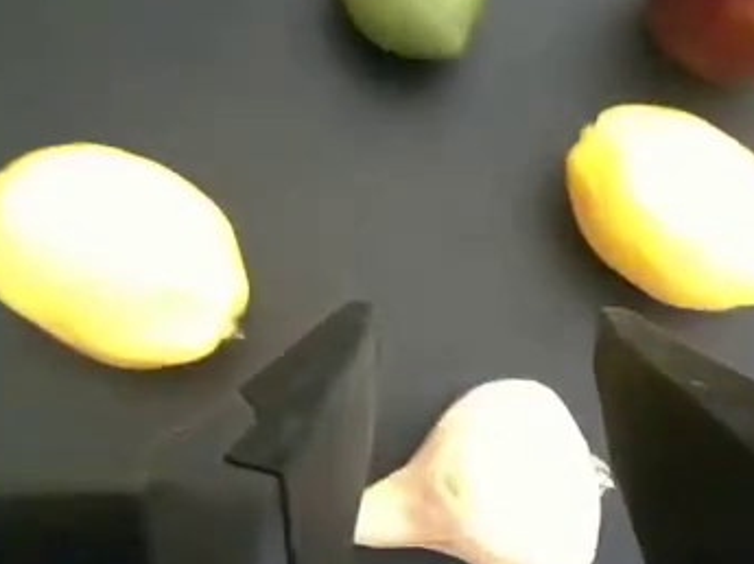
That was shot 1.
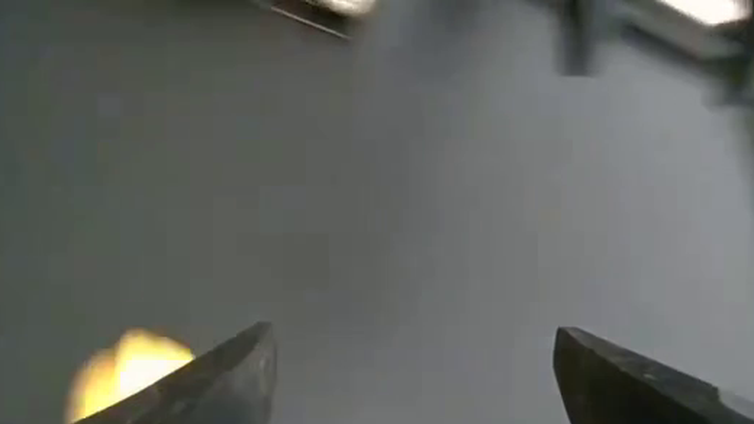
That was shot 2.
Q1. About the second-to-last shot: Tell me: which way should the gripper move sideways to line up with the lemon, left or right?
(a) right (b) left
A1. (a) right

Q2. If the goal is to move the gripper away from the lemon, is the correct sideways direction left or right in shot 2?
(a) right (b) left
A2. (a) right

